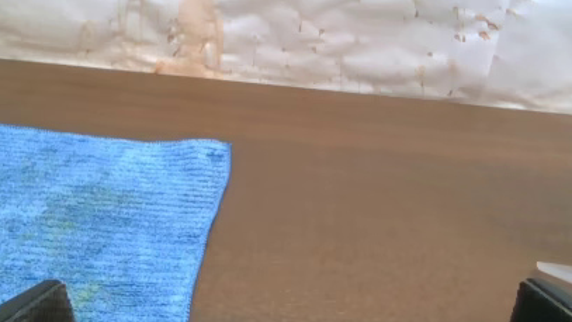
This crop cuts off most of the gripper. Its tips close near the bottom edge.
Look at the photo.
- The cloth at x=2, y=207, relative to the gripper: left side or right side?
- Left.
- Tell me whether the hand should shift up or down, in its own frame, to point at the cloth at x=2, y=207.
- Down.
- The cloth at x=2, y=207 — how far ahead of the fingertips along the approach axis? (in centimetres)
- Approx. 20.8 centimetres.
